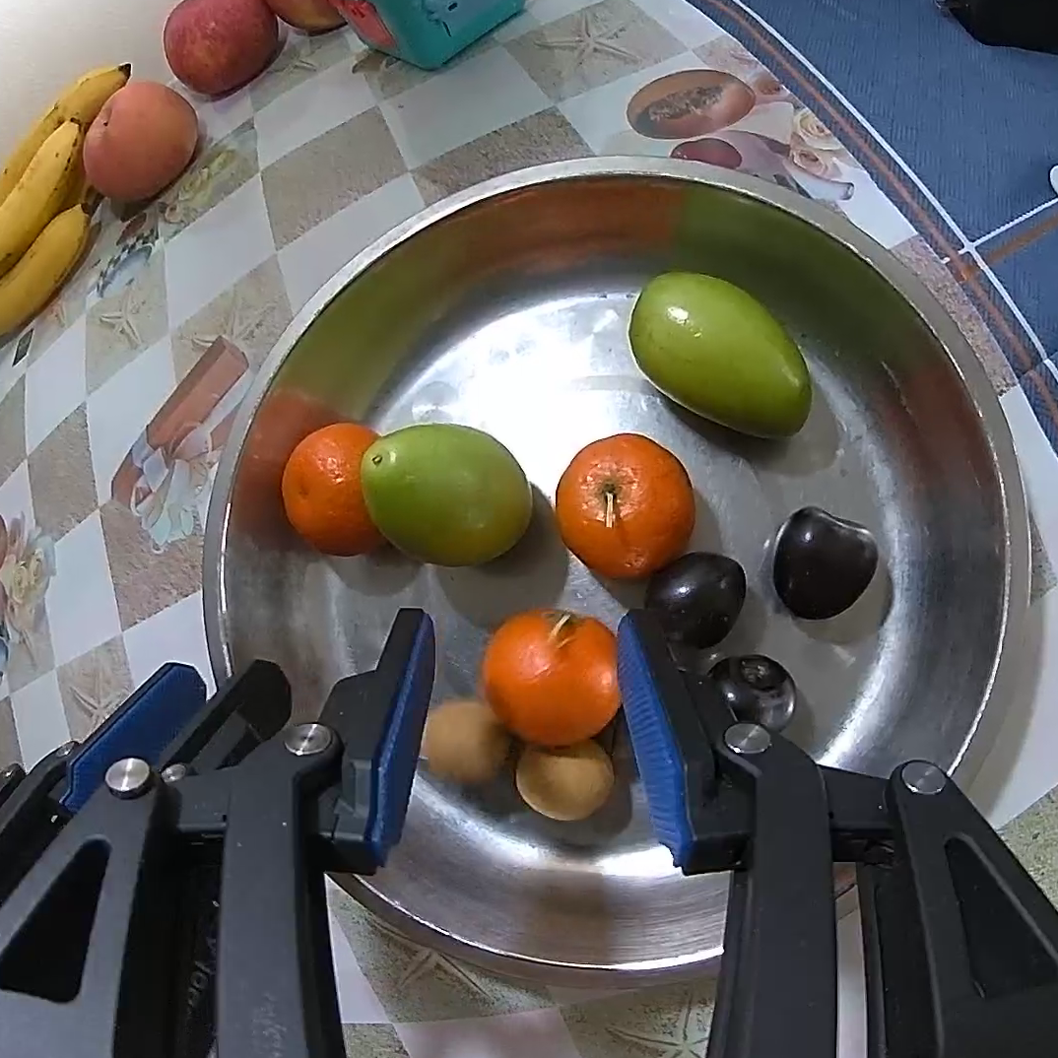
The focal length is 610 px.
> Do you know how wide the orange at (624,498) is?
~34 mm
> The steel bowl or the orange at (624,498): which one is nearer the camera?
the orange
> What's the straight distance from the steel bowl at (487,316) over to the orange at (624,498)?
~83 mm
